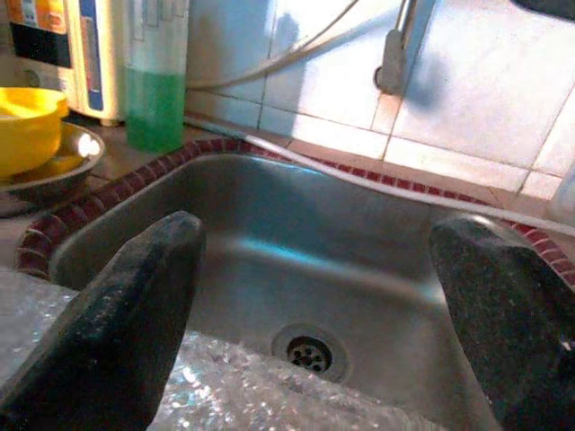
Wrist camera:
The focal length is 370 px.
Input: pixel x=465, y=21 further than 100 cm from cam
Output: no
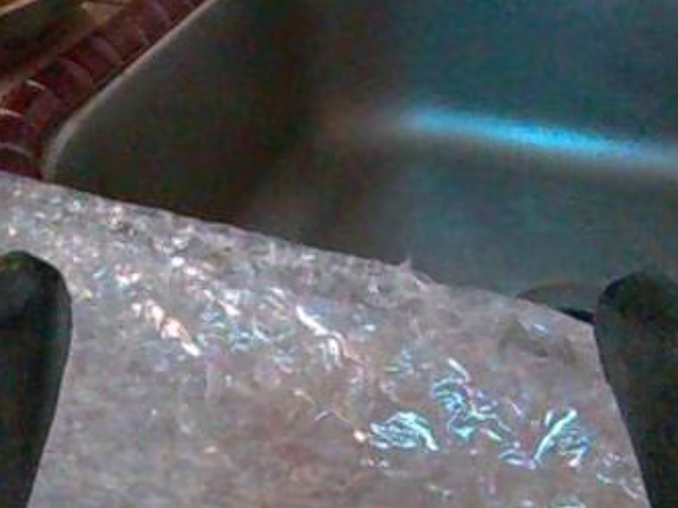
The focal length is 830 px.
Input: pixel x=368, y=358 further than 6 cm from cam
Output: yes
